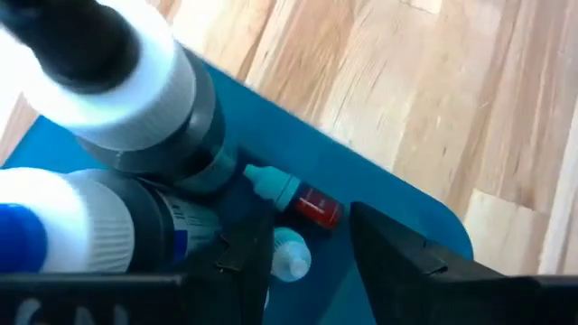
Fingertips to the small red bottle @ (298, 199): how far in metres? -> 0.017 m
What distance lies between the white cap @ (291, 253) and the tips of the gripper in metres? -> 0.017 m
